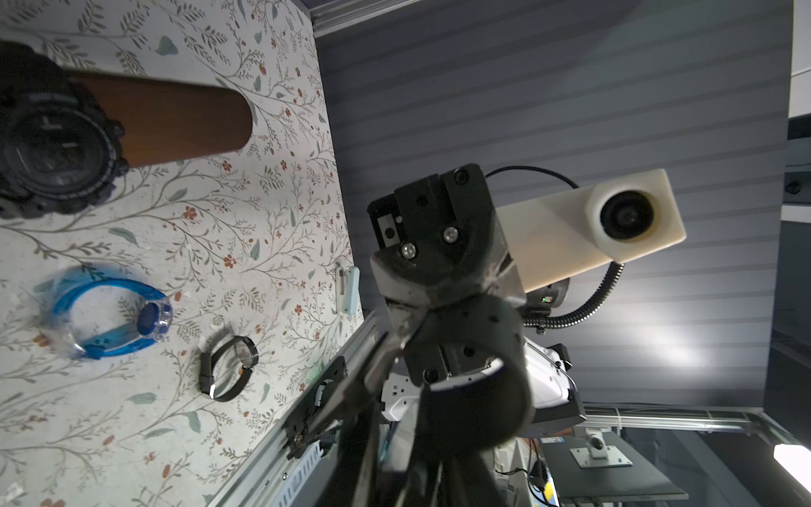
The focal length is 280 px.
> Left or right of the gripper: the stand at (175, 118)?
left
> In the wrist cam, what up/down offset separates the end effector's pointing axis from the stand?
up 7.8 cm
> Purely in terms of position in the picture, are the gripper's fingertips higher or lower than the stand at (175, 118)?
lower
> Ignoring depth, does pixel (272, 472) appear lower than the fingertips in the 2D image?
yes
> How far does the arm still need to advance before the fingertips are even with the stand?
roughly 13.8 cm
